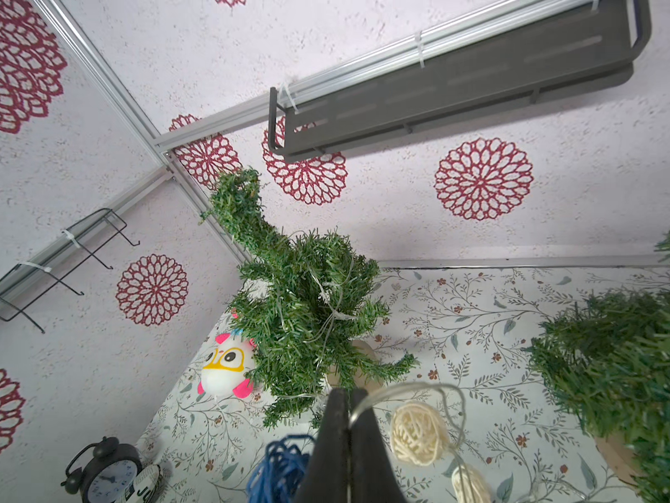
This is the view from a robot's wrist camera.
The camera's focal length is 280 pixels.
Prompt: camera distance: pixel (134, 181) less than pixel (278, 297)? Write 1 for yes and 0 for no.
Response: 0

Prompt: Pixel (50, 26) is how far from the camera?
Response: 59.6 centimetres

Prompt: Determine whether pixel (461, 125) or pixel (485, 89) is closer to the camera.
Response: pixel (485, 89)

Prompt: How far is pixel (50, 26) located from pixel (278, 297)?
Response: 74.8 centimetres

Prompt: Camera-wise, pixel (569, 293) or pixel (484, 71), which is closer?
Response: pixel (484, 71)

